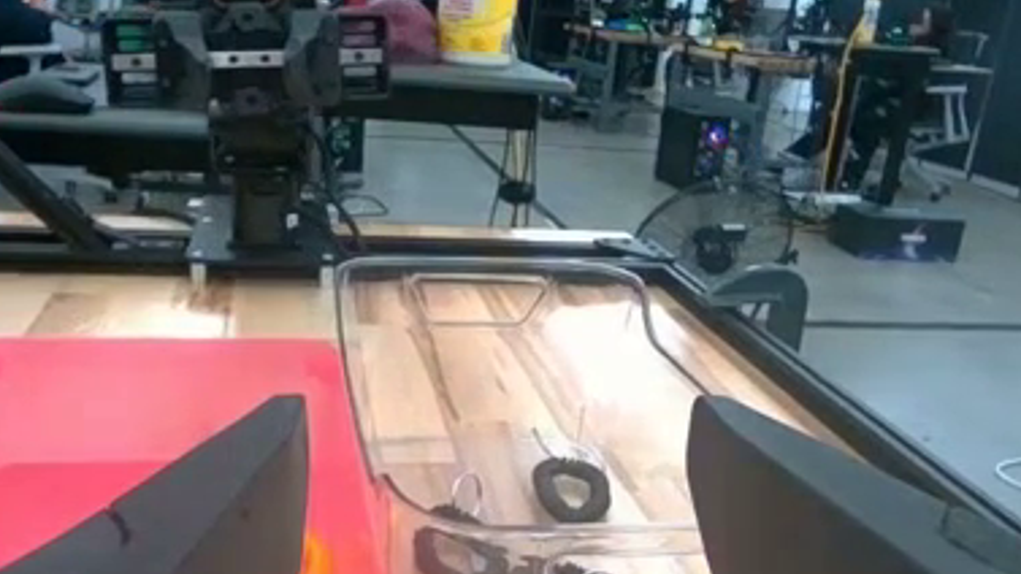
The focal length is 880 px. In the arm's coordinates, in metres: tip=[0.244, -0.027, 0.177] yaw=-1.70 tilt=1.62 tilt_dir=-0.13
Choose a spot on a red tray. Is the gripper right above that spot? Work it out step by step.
Red tray: at (47, 418)
Going straight down, the gripper lands: below the picture
Gap right in the picture ≈ -0.186 m
Gap up in the picture ≈ 0.301 m
Picture right, in the arm's axes = (cos(yaw), sin(yaw)) = (cos(-1.70), sin(-1.70)) = (-0.129, -0.992)
Picture up, in the arm's axes = (-sin(yaw), cos(yaw)) = (0.992, -0.129)
Move = gap right × picture right + gap up × picture up = -0.186 × (-0.129, -0.992) + 0.301 × (0.992, -0.129) = (0.323, 0.146) m
Goal = tip + move = (0.244, -0.027) + (0.323, 0.146) = (0.567, 0.119) m
Distance to move = √(0.323² + 0.146²) = 0.354 m
Lined up (within 0.02 m)? 0.354 ≥ 0.02, so no
